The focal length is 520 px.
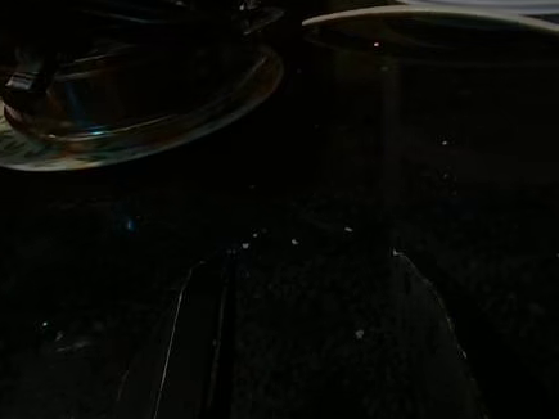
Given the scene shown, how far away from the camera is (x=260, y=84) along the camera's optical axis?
0.891ft

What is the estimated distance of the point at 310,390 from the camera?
121 mm

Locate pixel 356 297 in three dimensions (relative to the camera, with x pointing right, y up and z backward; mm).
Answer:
(21, -24, -143)

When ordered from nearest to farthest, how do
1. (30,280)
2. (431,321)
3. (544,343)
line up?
(431,321) → (544,343) → (30,280)

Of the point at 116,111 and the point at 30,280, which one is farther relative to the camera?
the point at 116,111

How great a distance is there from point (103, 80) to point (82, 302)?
120 millimetres

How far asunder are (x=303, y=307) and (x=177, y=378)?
76 millimetres

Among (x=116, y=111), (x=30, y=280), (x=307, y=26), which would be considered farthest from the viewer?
(x=307, y=26)

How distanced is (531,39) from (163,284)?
0.958 ft

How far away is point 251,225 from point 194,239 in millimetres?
20

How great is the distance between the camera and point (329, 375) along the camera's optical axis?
0.124 meters

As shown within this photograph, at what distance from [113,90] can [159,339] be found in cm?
18.7

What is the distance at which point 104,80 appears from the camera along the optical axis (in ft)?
0.765

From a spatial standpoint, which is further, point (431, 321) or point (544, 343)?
point (544, 343)

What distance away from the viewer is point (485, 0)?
35.4 cm

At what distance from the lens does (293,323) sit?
0.138 meters

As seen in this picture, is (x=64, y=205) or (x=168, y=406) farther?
(x=64, y=205)

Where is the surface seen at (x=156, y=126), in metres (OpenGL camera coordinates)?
(-0.061, 0.042, -0.256)

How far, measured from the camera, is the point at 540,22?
1.036 feet

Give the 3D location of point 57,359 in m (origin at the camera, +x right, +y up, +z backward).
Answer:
(-0.058, -0.039, -0.136)

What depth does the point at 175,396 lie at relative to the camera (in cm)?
6.6

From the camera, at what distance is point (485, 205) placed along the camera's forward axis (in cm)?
17.1
